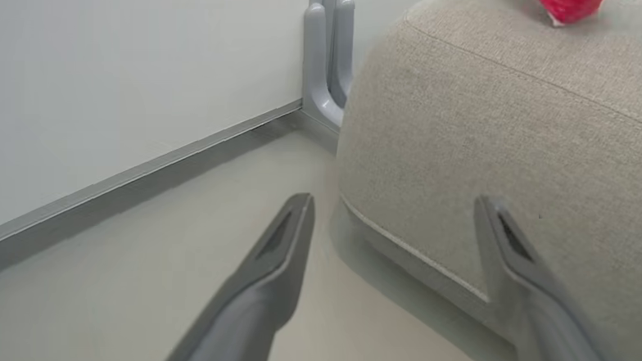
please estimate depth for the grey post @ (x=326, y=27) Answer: It's roughly 67.5 cm from the lens.
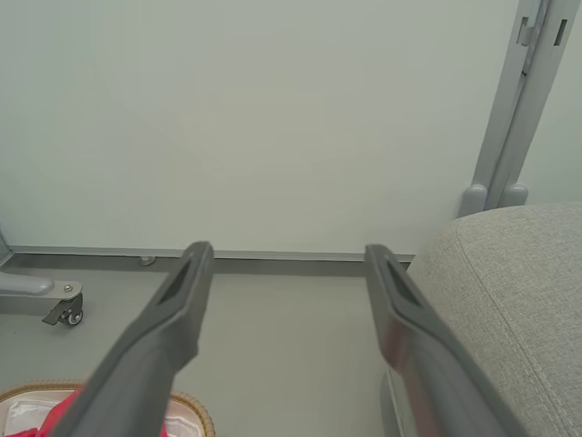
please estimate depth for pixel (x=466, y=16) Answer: It's roughly 55.5 cm from the lens.
